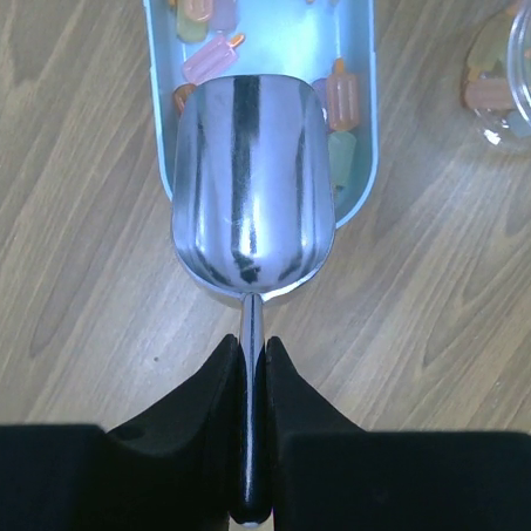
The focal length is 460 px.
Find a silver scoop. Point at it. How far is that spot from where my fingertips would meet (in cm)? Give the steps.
Where the fingertips would meet: pixel (251, 345), depth: about 14.9 cm
Silver scoop: pixel (253, 222), depth: about 12.0 cm
Ahead = object depth - fingertip depth = 12.0 - 14.9 = -2.9 cm
Right of the fingertips: about 0.2 cm
Down from the fingertips: about -3.6 cm
Distance = sqrt(ahead^2 + right^2 + down^2) = sqrt((-2.9)^2 + 0.2^2 + (-3.6)^2) = 4.6 cm
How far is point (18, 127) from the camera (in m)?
0.25
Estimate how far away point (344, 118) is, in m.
0.24
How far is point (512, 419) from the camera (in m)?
0.29
